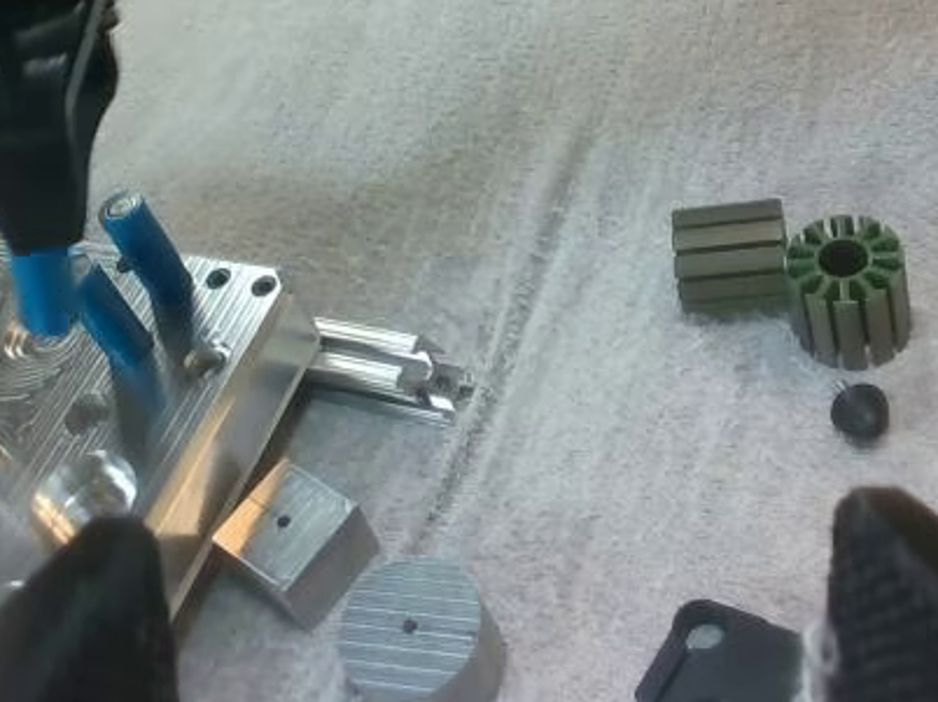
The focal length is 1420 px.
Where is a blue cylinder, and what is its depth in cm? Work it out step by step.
Location: (127, 215)
Edges: (117, 193), (192, 341)
Span in the image = sqrt((192 - 117)**2 + (341 - 193)**2) = 166 px
Actual span ~ 6.3 cm
Distance from the camera = focal length * actual span / span in the image = 1420 * 6.3 / 166 = 53.9 cm
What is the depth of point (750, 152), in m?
0.597
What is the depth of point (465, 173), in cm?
64.0
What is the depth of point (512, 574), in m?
0.496
